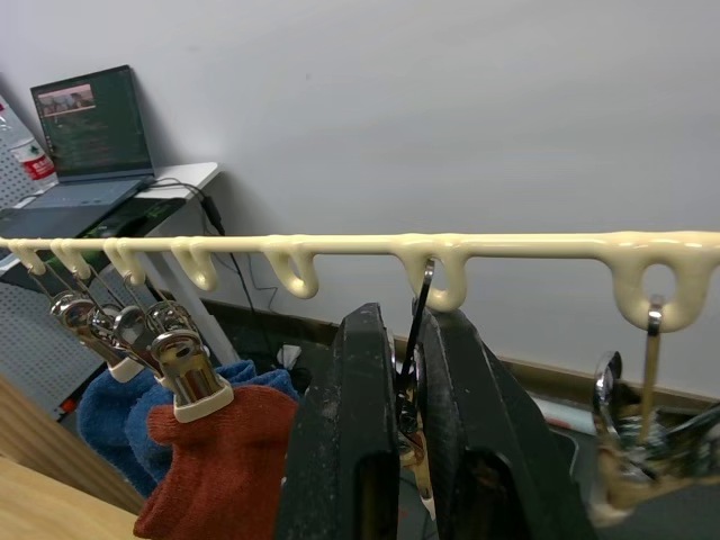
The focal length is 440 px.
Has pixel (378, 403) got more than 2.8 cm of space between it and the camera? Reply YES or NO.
YES
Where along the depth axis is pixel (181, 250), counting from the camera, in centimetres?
Roughly 12 cm from the viewpoint.
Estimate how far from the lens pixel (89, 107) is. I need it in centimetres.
About 104 cm.
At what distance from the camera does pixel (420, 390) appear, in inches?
Pixel (420, 390) sits about 3 in away.
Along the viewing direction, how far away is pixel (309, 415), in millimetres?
I'd estimate 67 mm.
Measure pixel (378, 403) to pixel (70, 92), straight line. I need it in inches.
I get 51 in.
